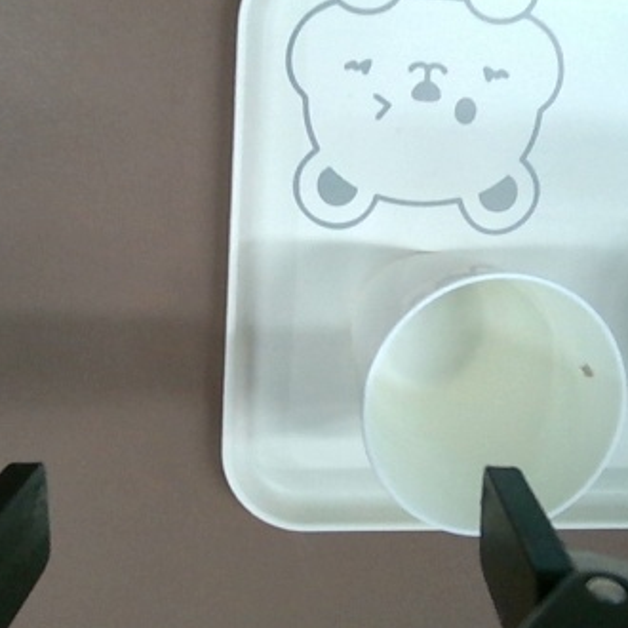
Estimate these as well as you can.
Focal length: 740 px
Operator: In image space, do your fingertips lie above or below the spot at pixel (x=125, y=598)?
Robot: above
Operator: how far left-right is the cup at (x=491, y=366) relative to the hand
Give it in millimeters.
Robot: right: 80 millimeters
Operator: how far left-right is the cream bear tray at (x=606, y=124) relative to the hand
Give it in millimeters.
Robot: right: 122 millimeters
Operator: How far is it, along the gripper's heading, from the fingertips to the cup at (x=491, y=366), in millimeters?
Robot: approximately 122 millimeters
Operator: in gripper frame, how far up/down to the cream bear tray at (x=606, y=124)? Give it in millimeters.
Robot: up: 91 millimeters
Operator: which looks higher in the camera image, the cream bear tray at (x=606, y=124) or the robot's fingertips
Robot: the cream bear tray at (x=606, y=124)
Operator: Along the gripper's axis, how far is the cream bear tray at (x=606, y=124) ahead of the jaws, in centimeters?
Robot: approximately 12.4 centimeters
